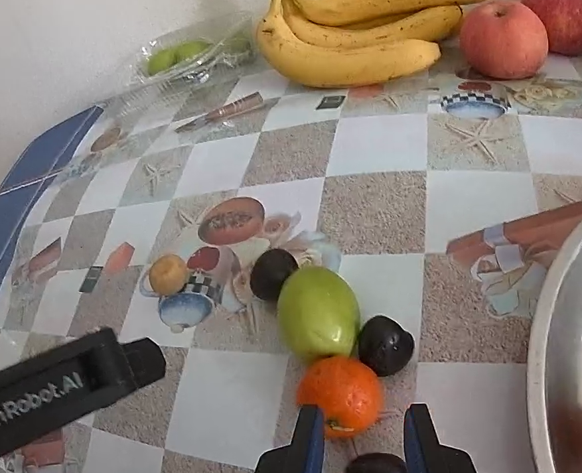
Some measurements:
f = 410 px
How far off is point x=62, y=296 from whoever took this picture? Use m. It's 0.321 meters away.
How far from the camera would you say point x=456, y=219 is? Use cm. It's about 21.9 centimeters away.
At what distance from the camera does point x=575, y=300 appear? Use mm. Estimated at 150 millimeters.
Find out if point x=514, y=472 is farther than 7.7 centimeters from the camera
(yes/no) yes
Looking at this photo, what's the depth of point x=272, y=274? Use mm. Estimated at 218 millimeters.
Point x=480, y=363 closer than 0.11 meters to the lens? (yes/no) no
